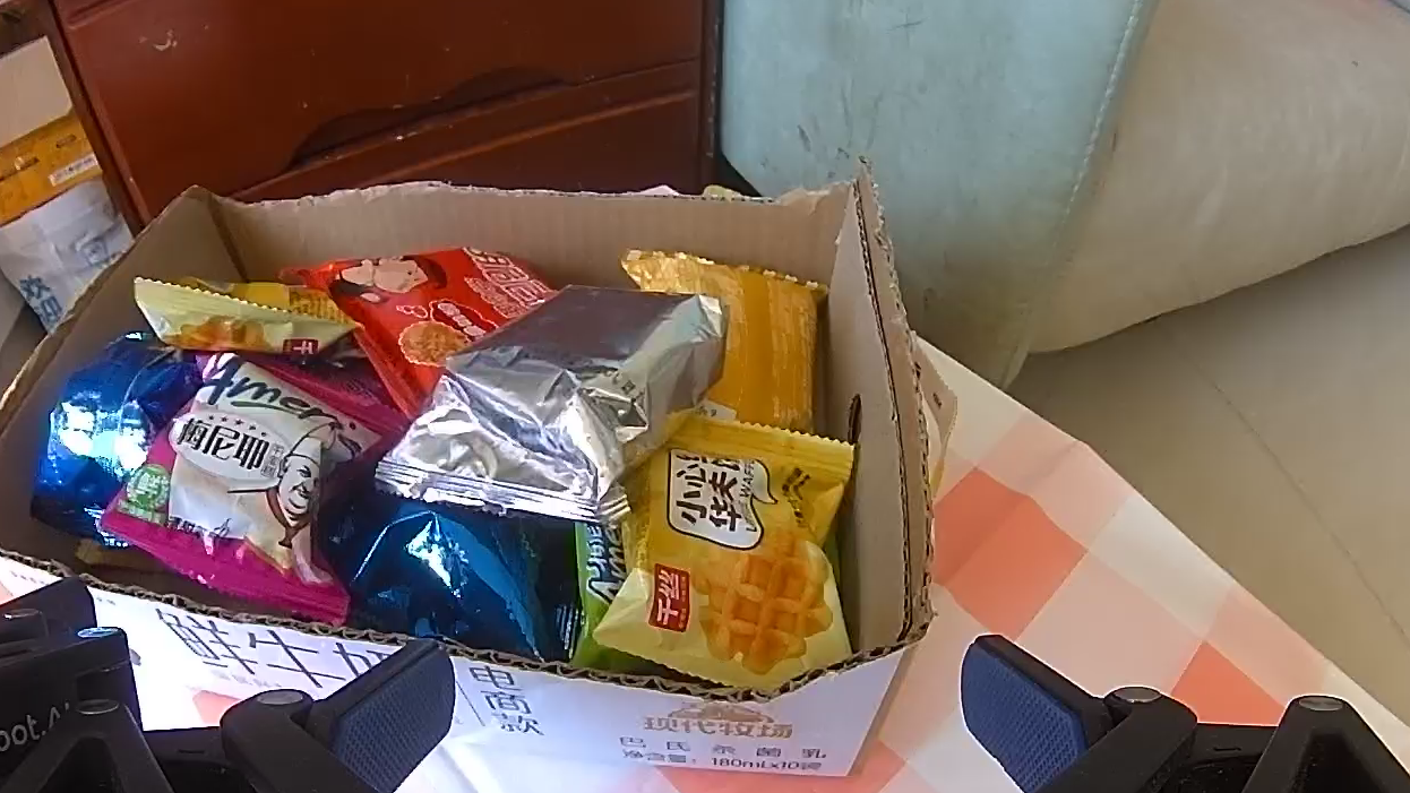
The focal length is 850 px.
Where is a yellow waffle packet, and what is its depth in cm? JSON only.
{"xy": [730, 594], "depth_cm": 20.5}
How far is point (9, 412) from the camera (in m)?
0.21
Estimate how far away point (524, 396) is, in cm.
20.2
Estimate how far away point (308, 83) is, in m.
0.46
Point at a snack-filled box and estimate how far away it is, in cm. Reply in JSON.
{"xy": [504, 691], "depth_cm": 19.3}
